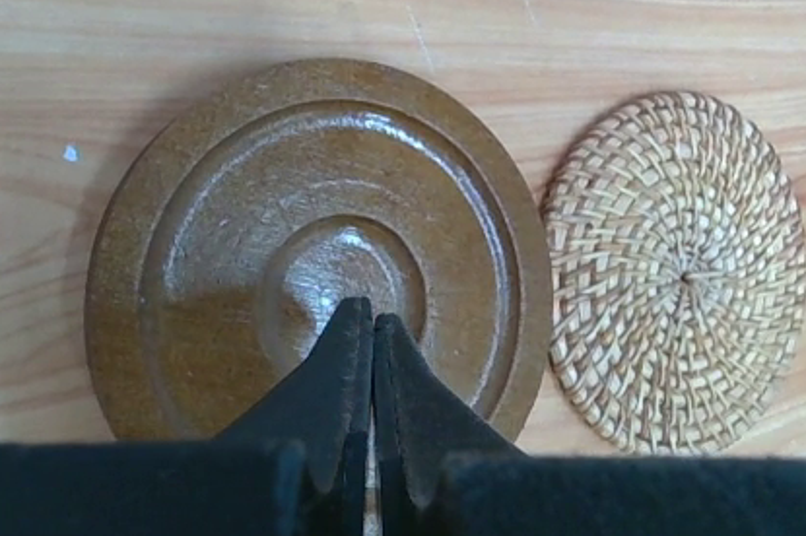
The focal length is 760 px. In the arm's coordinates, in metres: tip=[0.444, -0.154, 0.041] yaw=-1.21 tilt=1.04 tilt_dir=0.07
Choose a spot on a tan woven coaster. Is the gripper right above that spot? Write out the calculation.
Tan woven coaster: pixel (671, 212)
Where the gripper would land: (322, 320)
Gap right in the picture ~ 0.104 m
Gap up in the picture ~ 0.032 m
Picture right, in the arm's axes = (cos(yaw), sin(yaw)) = (cos(-1.21), sin(-1.21)) = (0.353, -0.936)
Picture up, in the arm's axes = (-sin(yaw), cos(yaw)) = (0.936, 0.353)
Move = gap right * picture right + gap up * picture up = 0.104 * (0.353, -0.936) + 0.032 * (0.936, 0.353) = (0.067, -0.086) m
Target = tip + move = (0.444, -0.154) + (0.067, -0.086) = (0.511, -0.240) m
Distance to move = sqrt(0.067**2 + (-0.086)**2) = 0.109 m
Lined up (within 0.02 m)? 0.109 >= 0.02, so no
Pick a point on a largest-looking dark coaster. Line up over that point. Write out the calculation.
Largest-looking dark coaster: pixel (331, 179)
Where the gripper would land: (322, 320)
Gap right in the picture ~ -0.002 m
Gap up in the picture ~ 0.031 m
Picture right, in the arm's axes = (cos(yaw), sin(yaw)) = (cos(-1.21), sin(-1.21)) = (0.353, -0.936)
Picture up, in the arm's axes = (-sin(yaw), cos(yaw)) = (0.936, 0.353)
Move = gap right * picture right + gap up * picture up = -0.002 * (0.353, -0.936) + 0.031 * (0.936, 0.353) = (0.028, 0.013) m
Target = tip + move = (0.444, -0.154) + (0.028, 0.013) = (0.472, -0.141) m
Distance to move = sqrt(0.028**2 + 0.013**2) = 0.031 m
Lined up already (within 0.02 m)? 0.031 >= 0.02, so no
